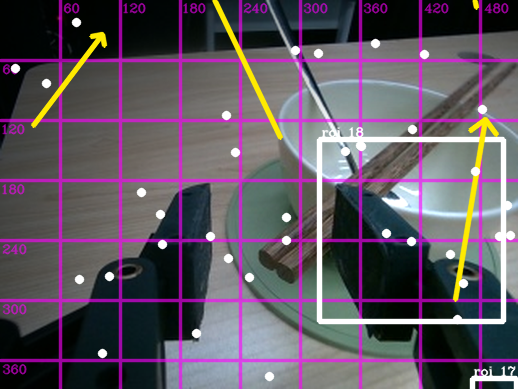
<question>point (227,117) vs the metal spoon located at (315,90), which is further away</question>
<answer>Point (227,117).</answer>
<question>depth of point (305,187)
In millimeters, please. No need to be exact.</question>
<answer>~159 millimeters.</answer>
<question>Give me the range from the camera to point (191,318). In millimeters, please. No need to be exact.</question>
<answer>~77 millimeters.</answer>
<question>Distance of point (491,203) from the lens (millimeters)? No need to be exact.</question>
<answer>~179 millimeters.</answer>
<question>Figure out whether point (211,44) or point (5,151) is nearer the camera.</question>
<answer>Point (5,151).</answer>
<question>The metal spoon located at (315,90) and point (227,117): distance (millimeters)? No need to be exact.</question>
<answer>~125 millimeters.</answer>
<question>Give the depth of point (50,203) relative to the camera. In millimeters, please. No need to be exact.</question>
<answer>~216 millimeters.</answer>
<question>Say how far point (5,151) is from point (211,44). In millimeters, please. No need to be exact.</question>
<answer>~1557 millimeters.</answer>
